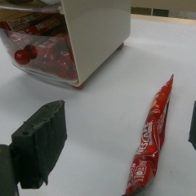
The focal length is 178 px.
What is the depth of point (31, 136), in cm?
6.4
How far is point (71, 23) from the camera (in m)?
0.173
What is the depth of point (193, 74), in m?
0.255
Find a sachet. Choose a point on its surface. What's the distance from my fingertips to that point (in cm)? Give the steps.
Where the fingertips would meet: at (125, 111), depth ≈ 11.2 cm
Sachet: at (151, 136), depth ≈ 16.7 cm
Ahead = object depth − fingertip depth = 16.7 − 11.2 = 5.5 cm
Right of the fingertips ≈ 2.9 cm
Down from the fingertips ≈ 2.8 cm
Total distance = √(ahead² + right² + down²) = √(5.5² + 2.9² + 2.8²) = 6.8 cm
